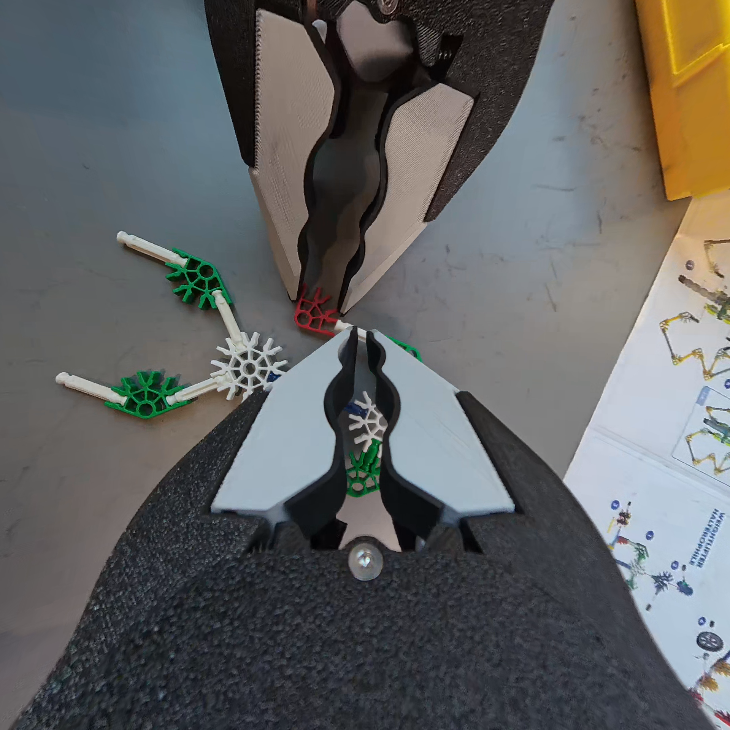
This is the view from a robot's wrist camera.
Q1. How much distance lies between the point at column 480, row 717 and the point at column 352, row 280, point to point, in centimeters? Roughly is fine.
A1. 14 centimeters.

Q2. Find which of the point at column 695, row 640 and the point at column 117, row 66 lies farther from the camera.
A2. The point at column 695, row 640.

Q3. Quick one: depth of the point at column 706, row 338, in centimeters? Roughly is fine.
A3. 21 centimeters.

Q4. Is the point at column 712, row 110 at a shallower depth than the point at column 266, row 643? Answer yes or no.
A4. No.

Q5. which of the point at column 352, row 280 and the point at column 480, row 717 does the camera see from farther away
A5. The point at column 352, row 280.

